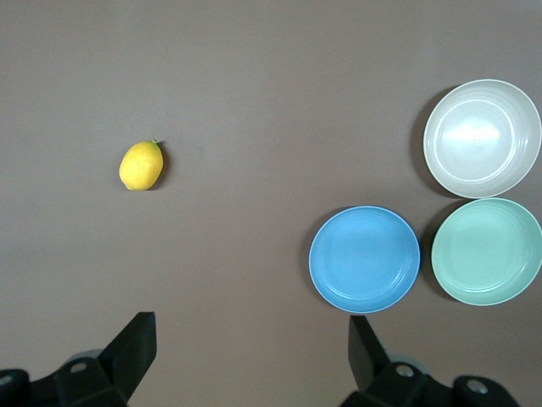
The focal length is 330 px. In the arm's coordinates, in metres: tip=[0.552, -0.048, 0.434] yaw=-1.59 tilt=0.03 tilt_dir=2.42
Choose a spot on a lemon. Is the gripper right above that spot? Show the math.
Lemon: pixel (141, 164)
Where the gripper would land: (273, 214)
Error right in the image: about -0.213 m
Error up in the image: about 0.092 m
Image right, in the arm's axes = (cos(yaw), sin(yaw)) = (cos(-1.59), sin(-1.59)) = (-0.019, -1.000)
Image up, in the arm's axes = (-sin(yaw), cos(yaw)) = (1.000, -0.019)
Move = error right * image right + error up * image up = -0.213 * (-0.019, -1.000) + 0.092 * (1.000, -0.019) = (0.096, 0.211) m
Goal = tip + move = (0.552, -0.048) + (0.096, 0.211) = (0.648, 0.163) m
Distance to move = sqrt(0.096^2 + 0.211^2) = 0.232 m
Lined up (within 0.02 m)? 0.232 >= 0.02, so no
